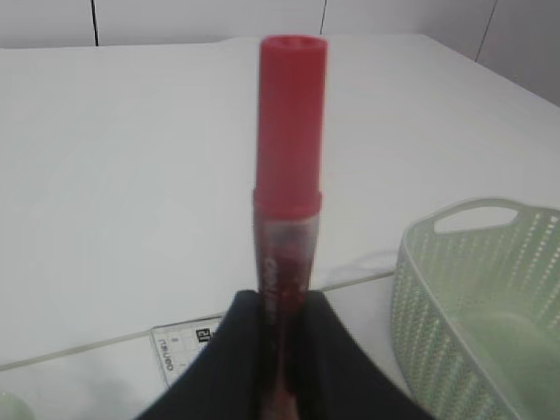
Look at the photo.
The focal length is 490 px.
Farther one, the point at 347,142 or the point at 273,298?
The point at 347,142
Guess how far the point at 172,395 is from the lens.
~7.7 cm
Please tell me the depth of the point at 422,126 as seen from the camera.
~65.7 cm
How far away does the point at 54,237 sit from the point where this was shot?
~41.6 cm
Camera distance of the point at 528,35?
~111.2 cm
Is it more than 20 cm from the camera to the point at 525,322? Answer yes or no.
Yes
